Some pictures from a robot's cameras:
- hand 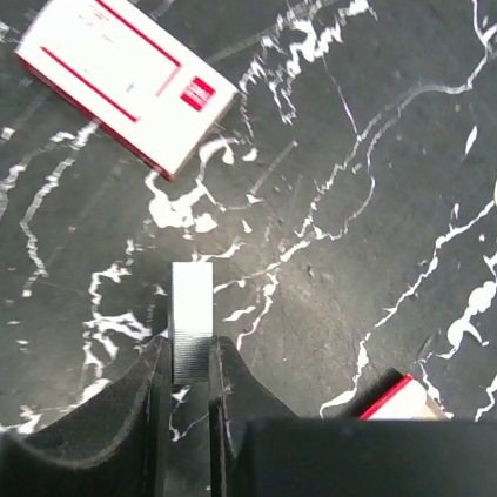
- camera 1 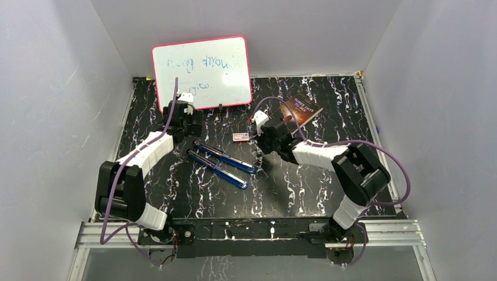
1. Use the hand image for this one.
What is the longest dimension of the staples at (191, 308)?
The real-world length of the staples at (191, 308) comes to approximately 3.6 centimetres.
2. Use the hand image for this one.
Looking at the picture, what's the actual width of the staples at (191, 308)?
The real-world width of the staples at (191, 308) is close to 1.3 centimetres.
